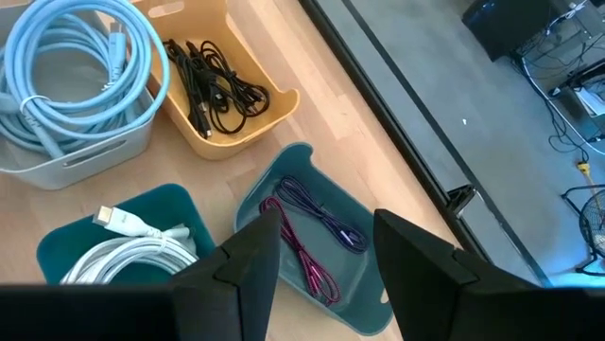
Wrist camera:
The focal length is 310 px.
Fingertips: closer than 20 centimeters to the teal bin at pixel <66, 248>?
No
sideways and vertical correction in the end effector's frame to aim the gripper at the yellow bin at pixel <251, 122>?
Left: 8.0 centimeters and down: 3.5 centimeters
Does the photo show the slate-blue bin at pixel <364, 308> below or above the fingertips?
Below
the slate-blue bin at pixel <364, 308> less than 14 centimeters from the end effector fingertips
No
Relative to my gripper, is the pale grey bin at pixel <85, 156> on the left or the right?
Left
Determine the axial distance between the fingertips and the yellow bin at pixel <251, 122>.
33.3 centimeters
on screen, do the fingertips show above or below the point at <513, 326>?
Above
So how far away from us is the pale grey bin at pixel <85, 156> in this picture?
29.6 centimeters
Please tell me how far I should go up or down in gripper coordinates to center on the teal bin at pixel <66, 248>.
Down: 10.1 centimeters
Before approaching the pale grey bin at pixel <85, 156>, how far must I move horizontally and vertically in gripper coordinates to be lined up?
Left: 22.1 centimeters and down: 3.7 centimeters
